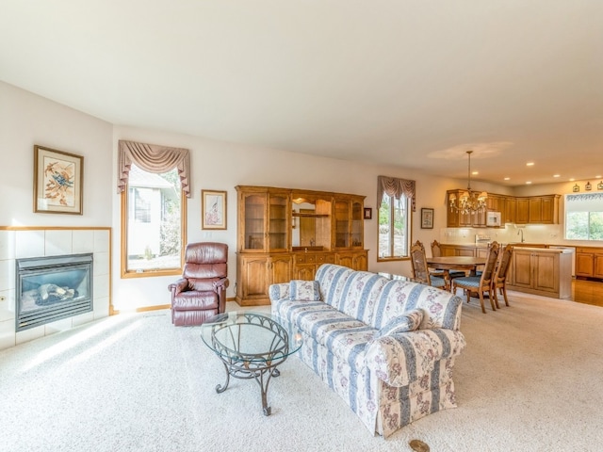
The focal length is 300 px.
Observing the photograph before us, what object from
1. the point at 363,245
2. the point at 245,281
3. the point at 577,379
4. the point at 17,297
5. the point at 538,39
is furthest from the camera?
the point at 363,245

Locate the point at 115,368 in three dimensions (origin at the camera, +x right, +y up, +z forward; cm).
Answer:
(-169, -130, 272)

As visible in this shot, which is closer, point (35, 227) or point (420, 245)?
point (35, 227)

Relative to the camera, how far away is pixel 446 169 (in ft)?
22.7

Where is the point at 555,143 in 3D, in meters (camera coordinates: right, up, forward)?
(3.98, 1.29, 4.70)

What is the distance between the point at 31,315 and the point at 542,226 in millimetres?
11437

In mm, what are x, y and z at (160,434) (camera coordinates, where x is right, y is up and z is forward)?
(-884, -1309, 1881)

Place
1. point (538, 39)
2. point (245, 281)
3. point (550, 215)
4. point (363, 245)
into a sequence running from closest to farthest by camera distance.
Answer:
point (538, 39) → point (245, 281) → point (363, 245) → point (550, 215)

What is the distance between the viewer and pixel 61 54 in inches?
100

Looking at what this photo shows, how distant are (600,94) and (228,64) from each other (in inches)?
145

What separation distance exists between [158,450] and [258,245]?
11.3 ft

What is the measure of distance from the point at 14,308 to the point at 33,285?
285 millimetres

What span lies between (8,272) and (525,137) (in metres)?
6.73

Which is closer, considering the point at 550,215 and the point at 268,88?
the point at 268,88

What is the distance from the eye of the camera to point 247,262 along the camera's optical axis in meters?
4.78

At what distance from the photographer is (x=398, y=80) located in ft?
9.39

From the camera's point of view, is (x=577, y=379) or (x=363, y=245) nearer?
(x=577, y=379)

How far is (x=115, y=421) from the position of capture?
2.01m

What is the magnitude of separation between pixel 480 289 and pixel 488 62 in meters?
3.33

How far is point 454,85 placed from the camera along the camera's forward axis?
9.56 ft

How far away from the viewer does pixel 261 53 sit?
8.09 feet

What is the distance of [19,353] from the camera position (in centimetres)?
300

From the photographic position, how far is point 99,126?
4086 mm
